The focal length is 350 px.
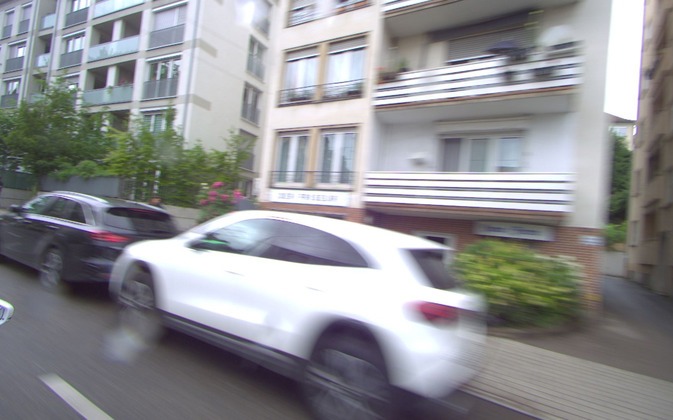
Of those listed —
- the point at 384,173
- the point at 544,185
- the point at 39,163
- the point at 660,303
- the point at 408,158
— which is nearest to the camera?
the point at 544,185

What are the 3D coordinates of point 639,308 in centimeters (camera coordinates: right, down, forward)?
(908, 260, 1042)

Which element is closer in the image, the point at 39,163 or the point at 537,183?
the point at 537,183

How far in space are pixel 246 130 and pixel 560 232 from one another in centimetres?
1769

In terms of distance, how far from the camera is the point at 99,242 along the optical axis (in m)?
4.78

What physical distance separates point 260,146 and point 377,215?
13.9m

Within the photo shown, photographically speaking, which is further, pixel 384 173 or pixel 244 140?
pixel 244 140

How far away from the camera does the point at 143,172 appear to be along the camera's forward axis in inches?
606

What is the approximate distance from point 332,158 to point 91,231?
746 centimetres

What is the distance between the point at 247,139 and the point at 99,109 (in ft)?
36.0

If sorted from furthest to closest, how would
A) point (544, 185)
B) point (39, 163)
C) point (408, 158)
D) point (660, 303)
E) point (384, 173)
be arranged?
point (39, 163) > point (660, 303) > point (408, 158) > point (384, 173) > point (544, 185)

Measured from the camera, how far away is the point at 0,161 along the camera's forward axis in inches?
691

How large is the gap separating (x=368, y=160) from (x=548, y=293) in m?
5.68

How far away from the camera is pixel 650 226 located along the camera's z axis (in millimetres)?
17762

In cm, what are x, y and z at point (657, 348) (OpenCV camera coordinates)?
(583, 227, 631)

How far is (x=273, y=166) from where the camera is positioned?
39.3 ft

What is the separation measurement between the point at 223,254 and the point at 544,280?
213 inches

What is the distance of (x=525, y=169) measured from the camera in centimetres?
906

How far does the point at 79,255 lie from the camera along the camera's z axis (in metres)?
4.80

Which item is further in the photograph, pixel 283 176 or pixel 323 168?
pixel 283 176

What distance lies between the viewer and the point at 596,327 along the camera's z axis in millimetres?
7350

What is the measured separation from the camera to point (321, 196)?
10.8 meters

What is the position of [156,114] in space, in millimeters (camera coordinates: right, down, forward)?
(-10046, -5577, 19118)
